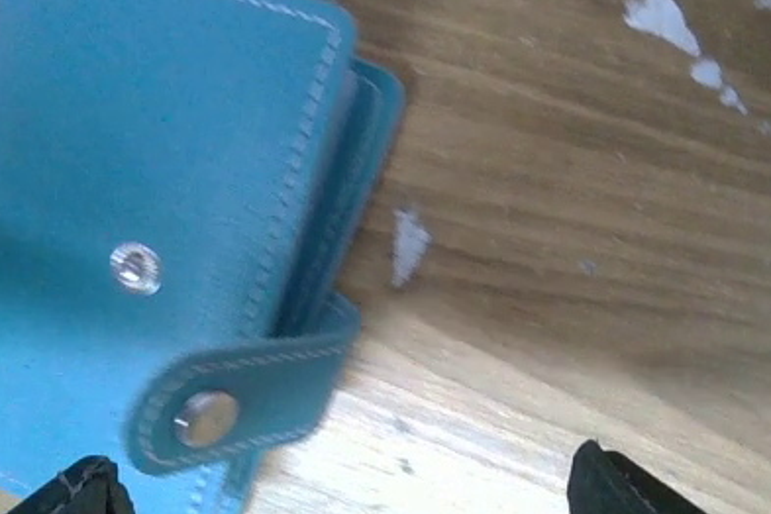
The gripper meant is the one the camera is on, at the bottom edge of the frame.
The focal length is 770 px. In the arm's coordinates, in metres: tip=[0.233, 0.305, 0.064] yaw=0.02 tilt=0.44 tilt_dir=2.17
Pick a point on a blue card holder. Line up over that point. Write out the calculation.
Blue card holder: at (177, 134)
Going straight down, the gripper lands at: (421, 380)
Gap right in the image ≈ -0.038 m
Gap up in the image ≈ 0.047 m
Image right, in the arm's axes = (cos(yaw), sin(yaw)) = (cos(0.02), sin(0.02)) = (1.000, 0.020)
Image up, in the arm's axes = (-sin(yaw), cos(yaw)) = (-0.020, 1.000)
Move = gap right × image right + gap up × image up = -0.038 × (1.000, 0.020) + 0.047 × (-0.020, 1.000) = (-0.039, 0.046) m
Target = tip + move = (0.233, 0.305) + (-0.039, 0.046) = (0.194, 0.351) m
Length of the move = √((-0.039)² + 0.046²) = 0.060 m
Lined up before moving (within 0.02 m)? 0.060 ≥ 0.02, so no
